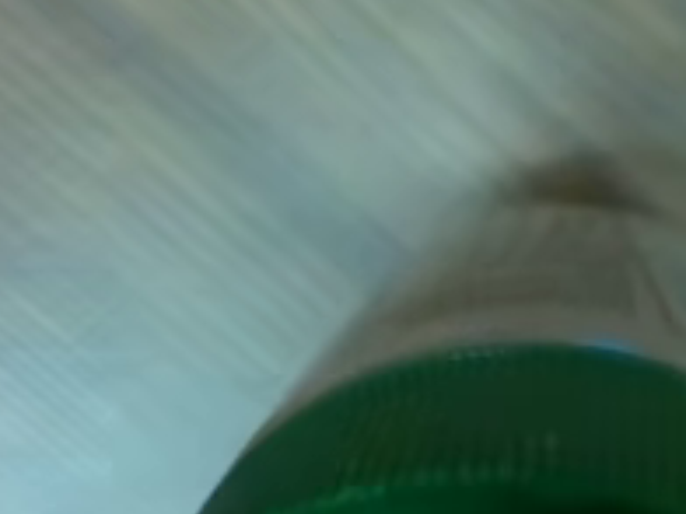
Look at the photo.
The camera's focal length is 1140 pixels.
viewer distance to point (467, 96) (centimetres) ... 19.3
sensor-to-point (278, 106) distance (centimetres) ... 20.1
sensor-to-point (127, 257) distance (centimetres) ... 21.5
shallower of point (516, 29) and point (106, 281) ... point (516, 29)
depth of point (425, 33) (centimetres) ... 19.2
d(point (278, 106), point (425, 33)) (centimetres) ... 2.9
